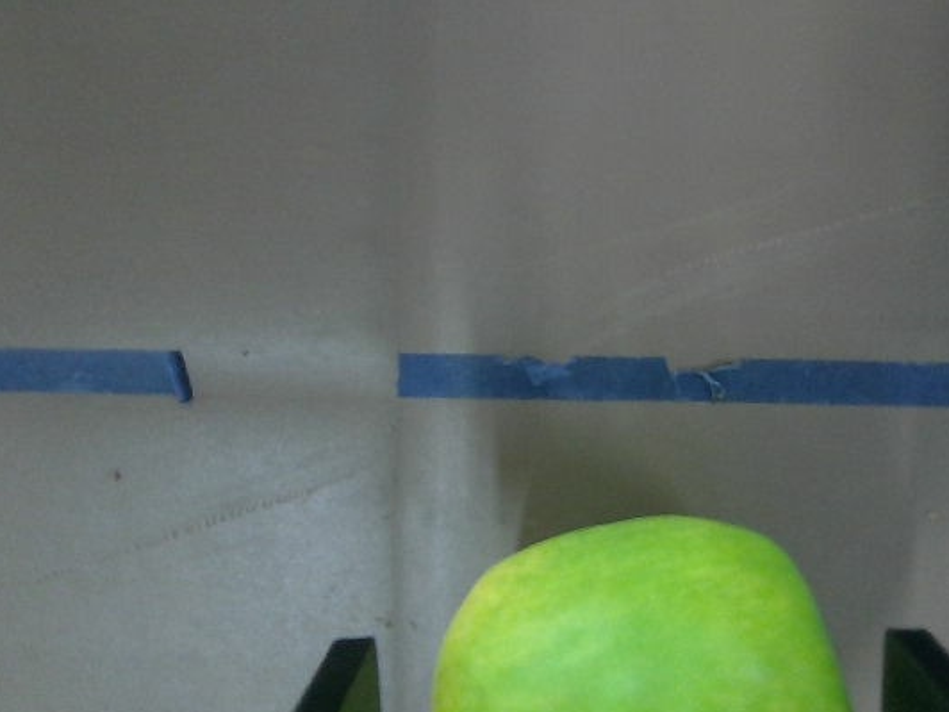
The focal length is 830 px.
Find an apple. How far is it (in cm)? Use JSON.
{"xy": [650, 648], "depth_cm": 15.2}
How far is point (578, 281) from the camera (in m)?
0.177
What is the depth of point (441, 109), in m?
0.172
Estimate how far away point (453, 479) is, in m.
0.185
